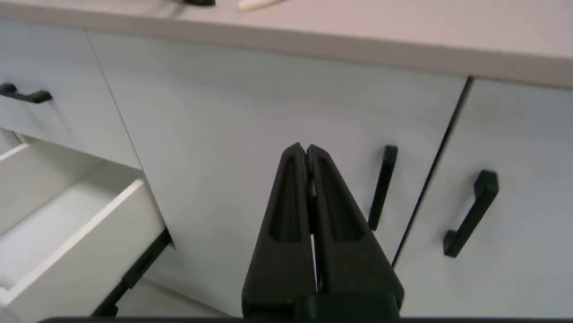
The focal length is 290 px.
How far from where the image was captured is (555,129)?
0.207 meters

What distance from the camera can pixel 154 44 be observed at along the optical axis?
0.291 meters

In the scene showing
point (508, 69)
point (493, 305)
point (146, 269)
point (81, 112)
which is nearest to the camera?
point (508, 69)

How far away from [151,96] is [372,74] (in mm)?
253

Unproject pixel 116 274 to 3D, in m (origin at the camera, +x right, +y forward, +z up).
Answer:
(-0.280, 0.483, -0.186)

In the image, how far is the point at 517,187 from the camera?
24.4 cm

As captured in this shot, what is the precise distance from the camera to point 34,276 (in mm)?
367

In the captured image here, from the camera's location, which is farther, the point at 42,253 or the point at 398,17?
the point at 42,253

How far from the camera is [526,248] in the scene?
0.907ft

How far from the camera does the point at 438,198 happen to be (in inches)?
11.12

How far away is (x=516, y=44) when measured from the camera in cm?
19.3

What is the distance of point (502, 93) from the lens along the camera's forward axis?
8.13 inches

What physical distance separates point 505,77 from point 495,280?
23.8 cm

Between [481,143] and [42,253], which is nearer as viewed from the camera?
[481,143]

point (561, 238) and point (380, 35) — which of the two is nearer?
point (380, 35)

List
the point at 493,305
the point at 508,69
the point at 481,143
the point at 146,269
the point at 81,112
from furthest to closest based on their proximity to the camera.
1. the point at 146,269
2. the point at 81,112
3. the point at 493,305
4. the point at 481,143
5. the point at 508,69

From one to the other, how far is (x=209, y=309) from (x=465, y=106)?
29.32 inches

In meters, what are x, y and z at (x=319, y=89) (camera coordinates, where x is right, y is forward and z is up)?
(0.031, 0.256, 0.064)

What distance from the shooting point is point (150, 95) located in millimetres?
341

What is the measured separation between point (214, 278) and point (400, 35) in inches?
22.61

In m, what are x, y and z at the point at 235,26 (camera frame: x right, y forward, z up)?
(-0.040, 0.235, 0.111)

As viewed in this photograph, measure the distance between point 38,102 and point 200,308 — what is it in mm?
579

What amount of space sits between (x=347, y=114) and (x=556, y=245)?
22.5cm
